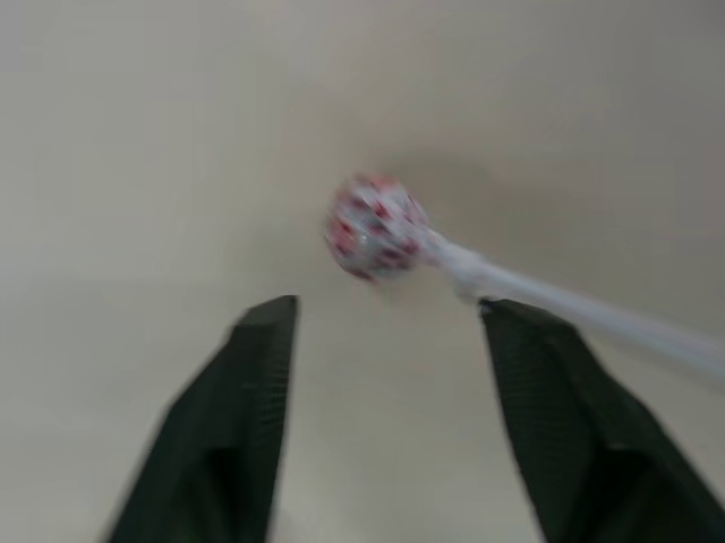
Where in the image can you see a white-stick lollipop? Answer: [376, 227]
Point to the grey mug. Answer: not in this picture
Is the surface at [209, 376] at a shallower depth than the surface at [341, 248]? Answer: yep
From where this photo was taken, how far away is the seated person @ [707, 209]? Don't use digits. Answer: not in frame
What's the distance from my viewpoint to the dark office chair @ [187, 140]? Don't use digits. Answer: not in this picture
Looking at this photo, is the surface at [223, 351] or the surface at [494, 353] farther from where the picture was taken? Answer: the surface at [494, 353]
